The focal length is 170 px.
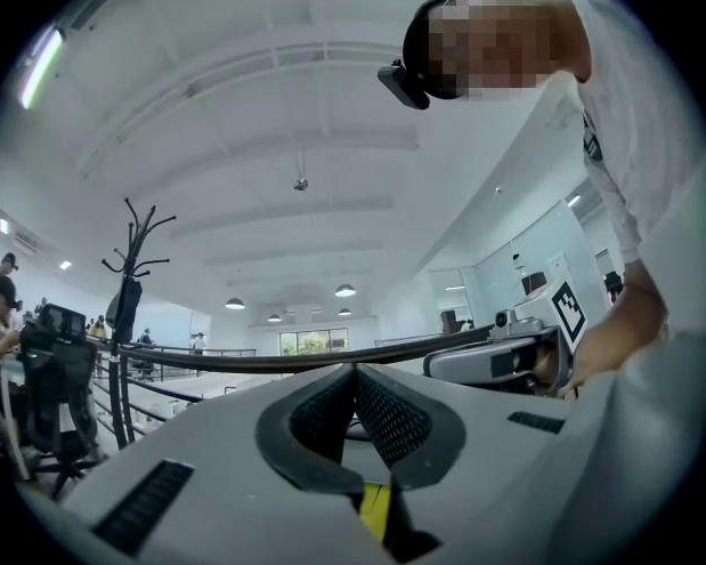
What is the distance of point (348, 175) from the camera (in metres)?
3.074

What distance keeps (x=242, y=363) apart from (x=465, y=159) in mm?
3105

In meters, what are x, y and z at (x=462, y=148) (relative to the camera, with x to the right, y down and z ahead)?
(1.499, -1.841, 1.783)

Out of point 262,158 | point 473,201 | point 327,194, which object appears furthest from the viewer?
point 327,194

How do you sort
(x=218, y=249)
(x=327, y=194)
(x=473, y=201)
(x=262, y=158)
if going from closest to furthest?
(x=473, y=201), (x=262, y=158), (x=327, y=194), (x=218, y=249)

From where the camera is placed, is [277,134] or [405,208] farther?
[405,208]

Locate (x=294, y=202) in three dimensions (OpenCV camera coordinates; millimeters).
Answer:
(-1279, -1760, 3501)

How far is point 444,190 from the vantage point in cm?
239.5

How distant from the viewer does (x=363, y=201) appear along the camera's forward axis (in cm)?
375.5

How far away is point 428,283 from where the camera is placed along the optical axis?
4.158 metres

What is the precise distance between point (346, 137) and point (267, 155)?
134.6 cm

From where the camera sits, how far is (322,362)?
0.708 m

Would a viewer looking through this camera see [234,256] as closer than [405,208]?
No

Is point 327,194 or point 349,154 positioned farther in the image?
point 327,194

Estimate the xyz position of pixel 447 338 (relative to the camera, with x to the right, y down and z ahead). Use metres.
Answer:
(0.460, 0.272, 0.755)

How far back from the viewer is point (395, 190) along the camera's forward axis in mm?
3533

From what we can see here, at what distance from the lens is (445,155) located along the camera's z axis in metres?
2.130

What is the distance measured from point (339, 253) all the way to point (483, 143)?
4480 mm

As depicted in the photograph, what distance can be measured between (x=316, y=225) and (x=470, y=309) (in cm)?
466.6

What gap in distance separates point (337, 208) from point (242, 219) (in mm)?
2307

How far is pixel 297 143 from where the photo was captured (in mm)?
2278

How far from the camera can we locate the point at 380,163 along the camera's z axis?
2.896 metres

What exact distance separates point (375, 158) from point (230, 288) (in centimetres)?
665.5
